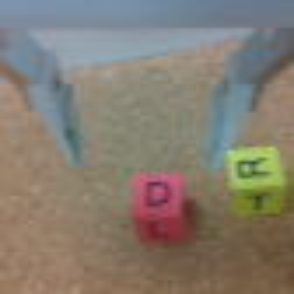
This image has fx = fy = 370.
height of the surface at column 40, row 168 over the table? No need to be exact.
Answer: It's 0 inches up.
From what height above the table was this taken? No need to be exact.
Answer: It's 10 inches up.
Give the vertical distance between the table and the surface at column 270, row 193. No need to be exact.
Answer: It's 1 inch up.
